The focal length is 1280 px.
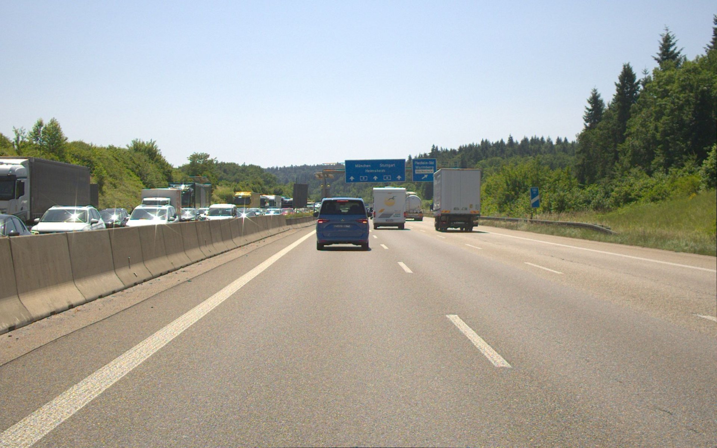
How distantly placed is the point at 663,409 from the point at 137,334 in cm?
724

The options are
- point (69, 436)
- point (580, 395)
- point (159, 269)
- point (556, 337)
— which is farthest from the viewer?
point (159, 269)

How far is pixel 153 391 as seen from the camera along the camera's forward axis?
34.7ft

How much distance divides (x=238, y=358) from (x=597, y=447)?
5390 millimetres

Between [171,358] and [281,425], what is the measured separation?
408 centimetres

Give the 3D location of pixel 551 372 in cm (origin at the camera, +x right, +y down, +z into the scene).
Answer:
(180, 141, 1180)

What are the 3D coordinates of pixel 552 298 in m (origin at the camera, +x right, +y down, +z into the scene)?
(3.22, 1.30, 21.03)

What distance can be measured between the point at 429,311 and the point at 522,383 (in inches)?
295

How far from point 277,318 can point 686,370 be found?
6.77 m

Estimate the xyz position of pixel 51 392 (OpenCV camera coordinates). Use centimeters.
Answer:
(-249, 140, 1043)

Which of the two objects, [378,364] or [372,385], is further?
[378,364]

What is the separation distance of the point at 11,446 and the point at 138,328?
777 centimetres

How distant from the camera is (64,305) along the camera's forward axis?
59.9 ft

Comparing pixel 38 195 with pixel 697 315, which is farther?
pixel 38 195

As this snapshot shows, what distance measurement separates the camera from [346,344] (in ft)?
46.4

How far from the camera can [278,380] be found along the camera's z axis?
11.2m

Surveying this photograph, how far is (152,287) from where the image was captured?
23915 mm

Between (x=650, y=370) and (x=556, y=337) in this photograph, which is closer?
(x=650, y=370)

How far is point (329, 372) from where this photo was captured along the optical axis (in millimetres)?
11686

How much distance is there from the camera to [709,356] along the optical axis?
13.2m

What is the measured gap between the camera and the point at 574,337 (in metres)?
15.0

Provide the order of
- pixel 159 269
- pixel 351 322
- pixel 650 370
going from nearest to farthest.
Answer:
pixel 650 370 < pixel 351 322 < pixel 159 269

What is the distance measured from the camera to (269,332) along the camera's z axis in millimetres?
15417
